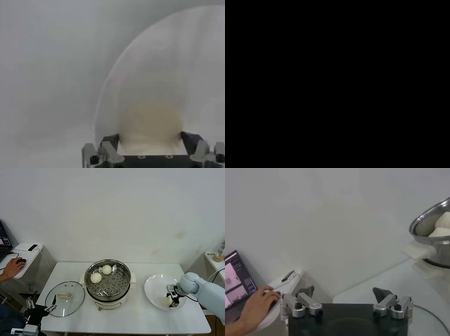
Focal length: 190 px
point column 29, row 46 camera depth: 254 mm.
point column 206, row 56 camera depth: 241 mm.
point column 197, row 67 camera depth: 241 mm.
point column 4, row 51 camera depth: 255 mm.
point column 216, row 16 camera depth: 239 mm.
